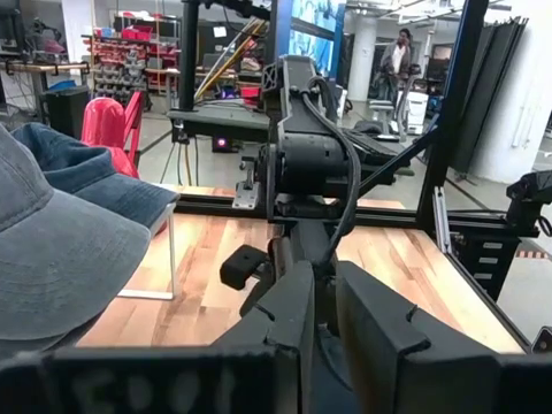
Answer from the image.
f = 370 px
1. What's the distance from my viewpoint to the spot at pixel (6, 320)? Answer in cm. Number only.
20.6
2. whats closer to the camera the spot at pixel (535, 58) or the spot at pixel (330, 46)
spot at pixel (330, 46)
3. Which of the spot at pixel (447, 154) and the spot at pixel (33, 262) is the camera farther from?
spot at pixel (447, 154)
4. nearer the camera? the spot at pixel (293, 40) or the spot at pixel (212, 251)
spot at pixel (212, 251)
5. Now find how far the spot at pixel (212, 251) is from the spot at pixel (330, 46). Answer in cm. Number only.
91.2
6. need distance the spot at pixel (33, 262) to the spot at pixel (535, 58)
Answer in cm. Number only.
393.6
7. What is the direct line distance between the spot at pixel (293, 40) and the spot at pixel (6, 320)? Answer in cm. Number only.
96.4
